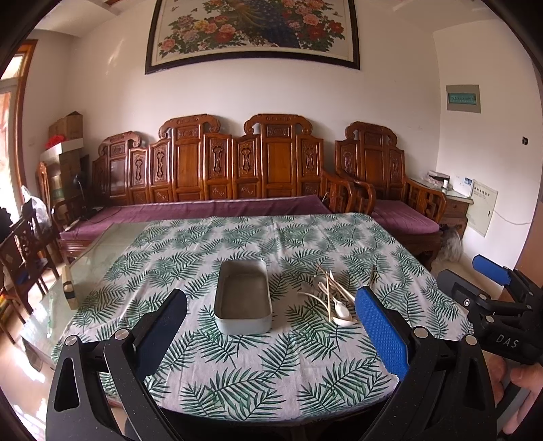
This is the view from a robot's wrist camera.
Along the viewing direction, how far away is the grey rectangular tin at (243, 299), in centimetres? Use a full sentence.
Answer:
The estimated depth of the grey rectangular tin at (243, 299) from the camera is 50.0 cm.
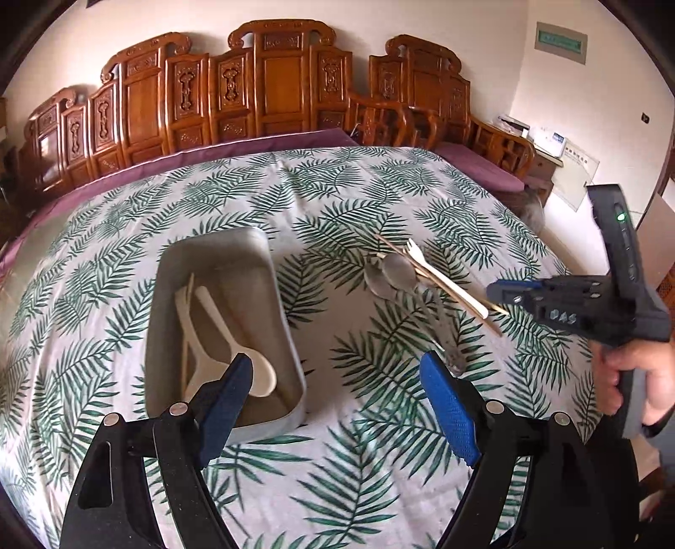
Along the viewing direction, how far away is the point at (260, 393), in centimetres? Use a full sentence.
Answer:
The estimated depth of the point at (260, 393) from the camera is 18.5 cm.
